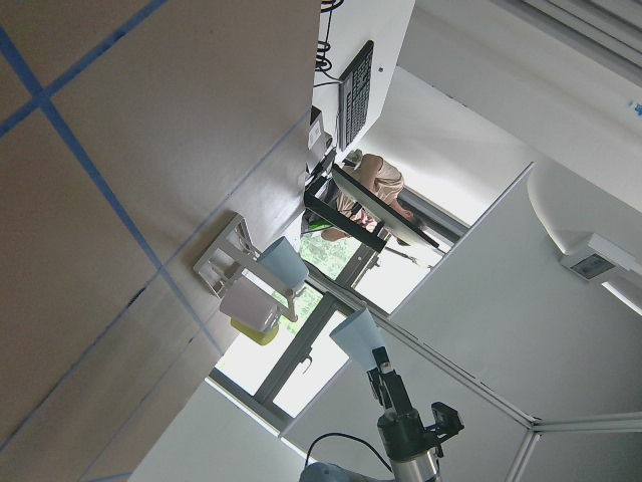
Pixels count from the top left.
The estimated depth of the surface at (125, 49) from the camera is 40.4 cm.
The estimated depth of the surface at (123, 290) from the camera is 65.6 cm.
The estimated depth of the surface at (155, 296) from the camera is 76.2 cm.
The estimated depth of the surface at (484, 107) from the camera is 233.1 cm.
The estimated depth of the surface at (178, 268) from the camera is 77.4 cm.
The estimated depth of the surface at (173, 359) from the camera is 104.1 cm.
